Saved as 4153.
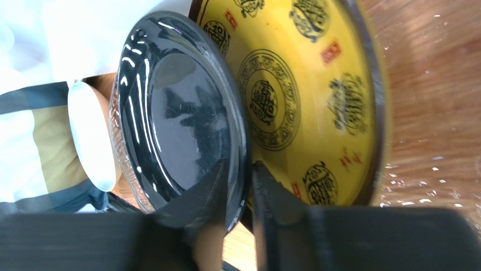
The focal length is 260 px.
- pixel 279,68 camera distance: 14.0 cm
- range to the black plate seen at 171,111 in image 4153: 18.7 cm
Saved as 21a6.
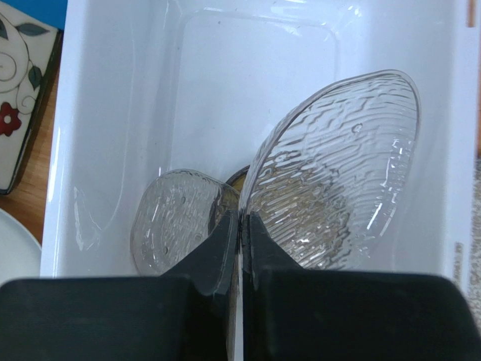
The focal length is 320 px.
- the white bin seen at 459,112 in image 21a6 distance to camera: 25.9 cm
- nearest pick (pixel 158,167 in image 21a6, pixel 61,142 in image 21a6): pixel 61,142 in image 21a6
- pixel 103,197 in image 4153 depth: 65.4 cm
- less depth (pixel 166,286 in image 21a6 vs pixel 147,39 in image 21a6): pixel 166,286 in image 21a6
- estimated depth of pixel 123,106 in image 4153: 20.8 cm
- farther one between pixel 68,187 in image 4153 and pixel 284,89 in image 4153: pixel 68,187 in image 4153
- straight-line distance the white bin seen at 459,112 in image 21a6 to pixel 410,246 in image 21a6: 11.7 cm
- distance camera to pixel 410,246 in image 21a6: 27.8 cm
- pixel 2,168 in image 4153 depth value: 52.2 cm
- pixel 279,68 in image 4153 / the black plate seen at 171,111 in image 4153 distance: 8.6 cm
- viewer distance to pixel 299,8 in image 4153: 12.4 cm
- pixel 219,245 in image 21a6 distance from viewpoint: 9.9 cm
